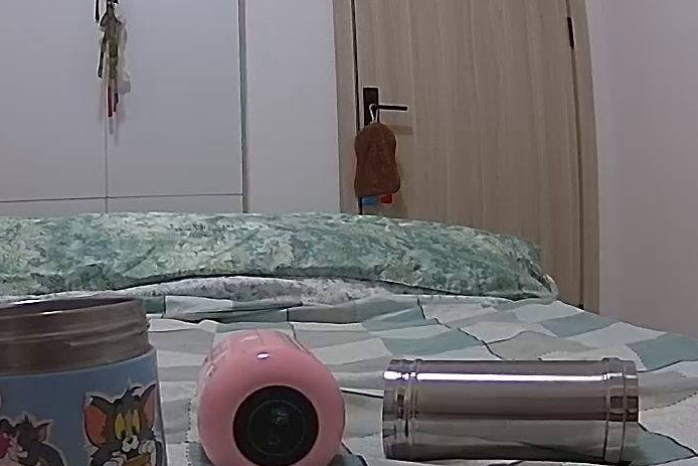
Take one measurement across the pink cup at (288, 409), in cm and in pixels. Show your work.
Actual size ~ 8.1 cm
Endpoints: (197, 409), (344, 409)
Size in pixels = 344 - 197 = 147 px
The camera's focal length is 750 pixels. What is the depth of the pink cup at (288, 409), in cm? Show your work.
Distance from the camera = focal length * actual size / size in pixels = 750 * 8.1 / 147 = 41.3 cm
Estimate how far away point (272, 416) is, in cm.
40.0
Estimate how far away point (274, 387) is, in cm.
40.1
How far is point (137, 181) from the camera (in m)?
2.379
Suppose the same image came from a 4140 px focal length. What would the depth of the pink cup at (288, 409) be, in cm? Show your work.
Distance from the camera = focal length * actual size / size in pixels = 4140 * 8.1 / 147 = 228.1 cm
